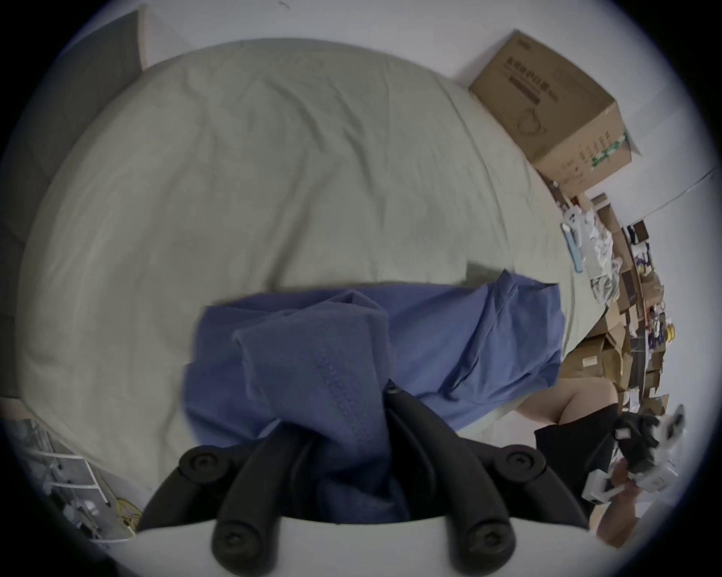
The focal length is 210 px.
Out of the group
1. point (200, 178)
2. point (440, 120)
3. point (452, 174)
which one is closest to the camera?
point (200, 178)

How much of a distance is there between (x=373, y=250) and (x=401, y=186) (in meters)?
0.107

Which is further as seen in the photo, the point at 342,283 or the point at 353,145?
the point at 353,145

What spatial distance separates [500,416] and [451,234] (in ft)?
0.825

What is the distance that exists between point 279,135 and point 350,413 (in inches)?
11.89

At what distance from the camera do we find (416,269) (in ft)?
0.713

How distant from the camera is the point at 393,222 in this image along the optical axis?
0.226m

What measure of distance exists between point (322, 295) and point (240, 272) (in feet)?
0.245

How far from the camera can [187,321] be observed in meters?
0.138

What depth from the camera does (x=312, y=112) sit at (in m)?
0.248

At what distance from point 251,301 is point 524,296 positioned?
0.945 feet

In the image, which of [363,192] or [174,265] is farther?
[363,192]

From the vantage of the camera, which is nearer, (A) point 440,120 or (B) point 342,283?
(B) point 342,283

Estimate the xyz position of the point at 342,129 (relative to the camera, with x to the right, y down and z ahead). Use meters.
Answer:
(-0.027, -0.229, 0.251)

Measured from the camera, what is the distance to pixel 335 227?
203 millimetres

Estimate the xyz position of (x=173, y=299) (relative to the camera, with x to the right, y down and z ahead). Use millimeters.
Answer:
(-162, 9, 138)

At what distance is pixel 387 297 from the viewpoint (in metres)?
0.188

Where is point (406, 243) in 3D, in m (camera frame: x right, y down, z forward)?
(0.048, -0.049, 0.223)

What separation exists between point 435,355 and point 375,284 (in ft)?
0.282

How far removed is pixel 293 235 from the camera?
18.7 cm

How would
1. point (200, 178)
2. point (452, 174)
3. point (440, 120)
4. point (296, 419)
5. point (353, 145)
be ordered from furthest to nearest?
point (440, 120)
point (452, 174)
point (353, 145)
point (200, 178)
point (296, 419)

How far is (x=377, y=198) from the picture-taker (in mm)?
229

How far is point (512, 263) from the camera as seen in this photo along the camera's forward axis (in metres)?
0.283
